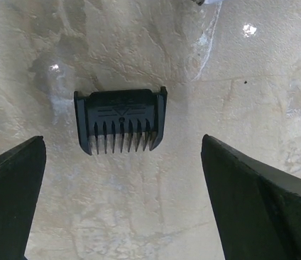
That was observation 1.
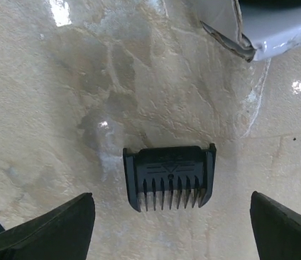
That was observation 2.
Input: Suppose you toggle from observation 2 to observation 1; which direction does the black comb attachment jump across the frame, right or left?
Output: Left.
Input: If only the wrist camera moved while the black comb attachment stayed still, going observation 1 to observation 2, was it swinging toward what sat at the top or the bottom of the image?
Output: The top.
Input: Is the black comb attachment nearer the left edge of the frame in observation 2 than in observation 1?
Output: No.
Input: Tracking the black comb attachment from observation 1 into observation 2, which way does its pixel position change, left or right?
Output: Right.
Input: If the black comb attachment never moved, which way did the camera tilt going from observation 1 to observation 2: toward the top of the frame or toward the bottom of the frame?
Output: Toward the top of the frame.
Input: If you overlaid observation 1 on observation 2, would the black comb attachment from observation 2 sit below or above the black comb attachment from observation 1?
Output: Below.
